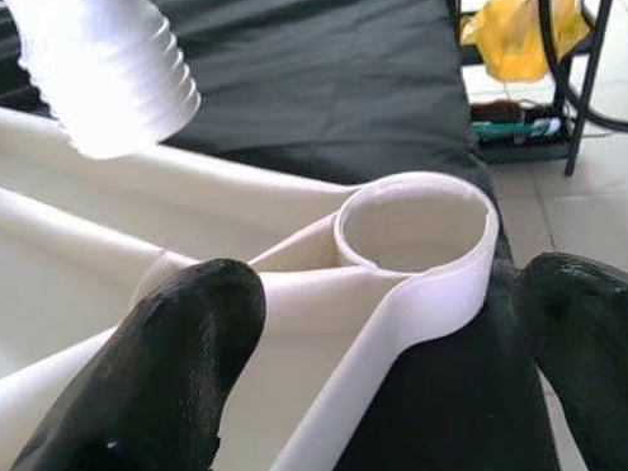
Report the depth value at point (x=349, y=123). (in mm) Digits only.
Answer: 324
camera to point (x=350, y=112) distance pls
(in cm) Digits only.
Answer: 33.7
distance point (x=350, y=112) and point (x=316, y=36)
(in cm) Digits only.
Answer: 14.9
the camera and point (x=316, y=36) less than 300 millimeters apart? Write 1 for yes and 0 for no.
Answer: 0
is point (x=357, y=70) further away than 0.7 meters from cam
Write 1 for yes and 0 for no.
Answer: 0
